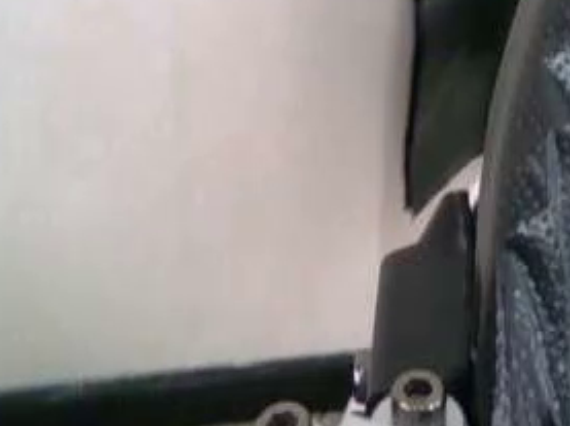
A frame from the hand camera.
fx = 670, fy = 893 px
<question>Which is closer to the camera if you compare the spot at pixel x=227, y=103 and the spot at pixel x=406, y=357? Return JSON.</question>
<answer>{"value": "spot at pixel x=406, y=357"}</answer>
<question>Compute the depth of the spot at pixel x=472, y=44 in camera coordinates. Measure in mm. Return JSON.</question>
<answer>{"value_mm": 387}</answer>
<question>Looking at this photo, what's the depth of the spot at pixel x=202, y=227 (mm)? Return JSON.</question>
<answer>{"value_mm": 502}</answer>
<question>Which one is more in the foreground, the spot at pixel x=241, y=311 or the spot at pixel x=23, y=161? Return JSON.</question>
<answer>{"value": "spot at pixel x=23, y=161"}</answer>
<question>I'm checking: the spot at pixel x=453, y=56 further than 250 mm from the camera? Return JSON.</question>
<answer>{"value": true}</answer>
